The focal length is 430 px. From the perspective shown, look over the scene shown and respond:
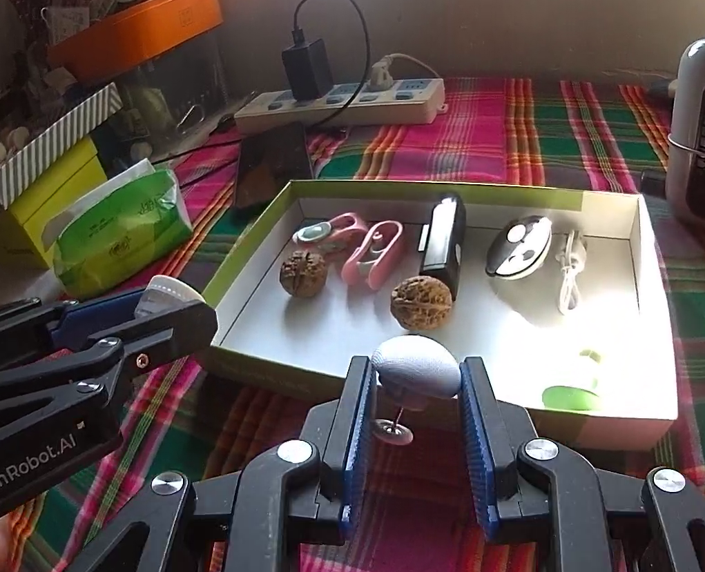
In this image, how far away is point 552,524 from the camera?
5.8cm

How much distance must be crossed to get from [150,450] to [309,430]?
0.173 m

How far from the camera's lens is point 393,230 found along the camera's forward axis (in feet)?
0.881

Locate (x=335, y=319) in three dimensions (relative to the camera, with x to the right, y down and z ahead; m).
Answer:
(-0.010, 0.019, 0.248)

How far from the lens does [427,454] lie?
0.178m

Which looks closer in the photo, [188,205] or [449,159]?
[449,159]

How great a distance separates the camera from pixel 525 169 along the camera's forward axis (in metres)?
0.311

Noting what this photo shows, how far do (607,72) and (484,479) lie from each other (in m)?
0.558

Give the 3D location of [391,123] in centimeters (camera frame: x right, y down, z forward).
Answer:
(3.8, -17.0, 41.9)

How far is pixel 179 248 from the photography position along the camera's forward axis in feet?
1.140

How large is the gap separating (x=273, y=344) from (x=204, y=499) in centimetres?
17.2

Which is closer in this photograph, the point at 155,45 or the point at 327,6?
the point at 155,45

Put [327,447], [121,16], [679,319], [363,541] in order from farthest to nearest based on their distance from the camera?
[121,16], [679,319], [363,541], [327,447]

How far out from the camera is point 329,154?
40.1cm

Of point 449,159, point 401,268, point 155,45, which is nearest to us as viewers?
point 401,268

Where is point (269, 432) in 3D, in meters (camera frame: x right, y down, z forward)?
(-0.044, 0.074, 0.205)

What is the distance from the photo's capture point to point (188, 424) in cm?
22.0

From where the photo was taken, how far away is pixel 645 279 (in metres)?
0.188

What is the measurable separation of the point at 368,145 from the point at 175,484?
0.364m

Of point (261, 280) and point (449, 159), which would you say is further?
point (449, 159)

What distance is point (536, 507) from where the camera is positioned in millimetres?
65

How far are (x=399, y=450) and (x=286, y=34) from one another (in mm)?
592

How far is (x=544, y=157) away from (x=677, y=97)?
0.139 m
